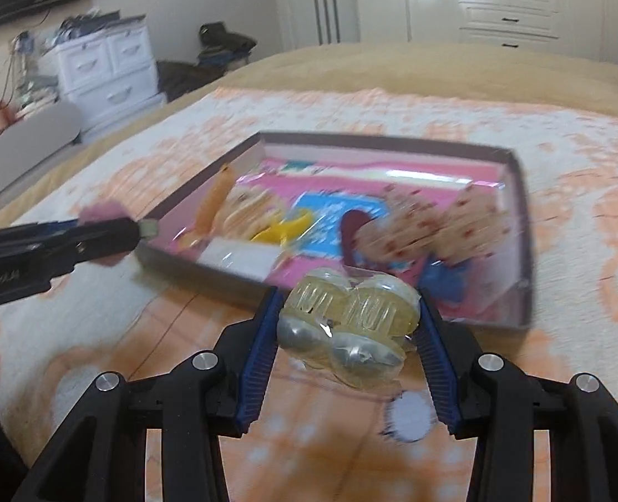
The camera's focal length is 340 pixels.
The point at (238, 449) vs the point at (345, 167): is the first one farther from the camera? (yes/no)
No.
Which one is deeper in the image, the point at (589, 343) or the point at (287, 250)?
point at (287, 250)
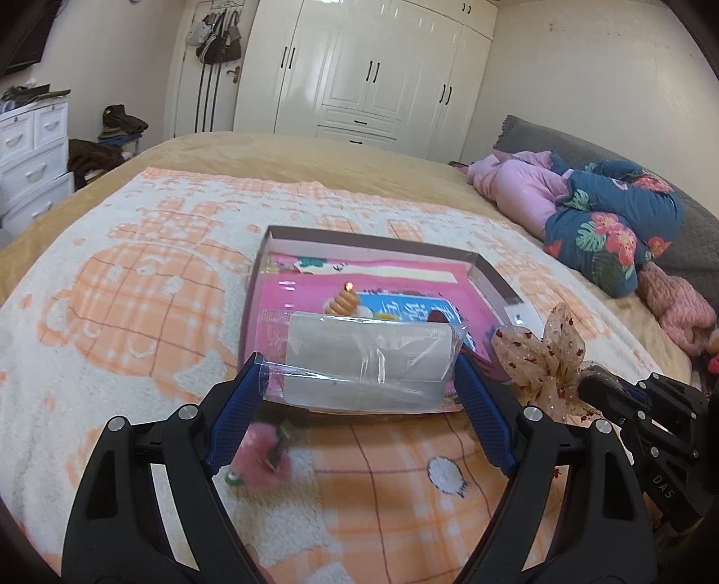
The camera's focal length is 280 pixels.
The point at (173, 416) vs the point at (237, 254): is the first one farther from the camera? (yes/no)
No.
Which one is deeper in the image, the point at (137, 224) or the point at (512, 156)?
point at (512, 156)
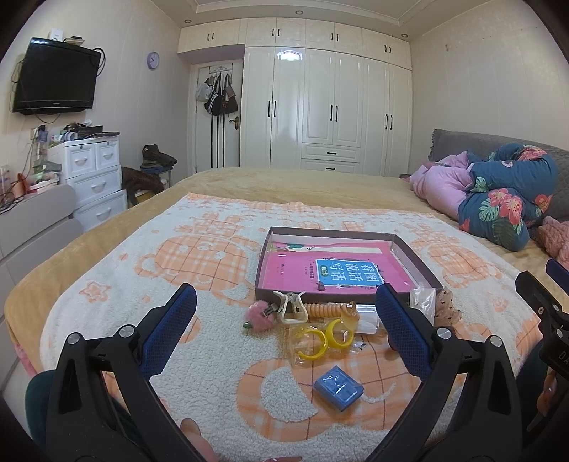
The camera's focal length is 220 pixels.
The point at (105, 299) vs the point at (395, 182): is the first one farther from the camera? (yes/no)
No.
Which one is deeper in the image, the point at (234, 90) or the point at (187, 383)?
point at (234, 90)
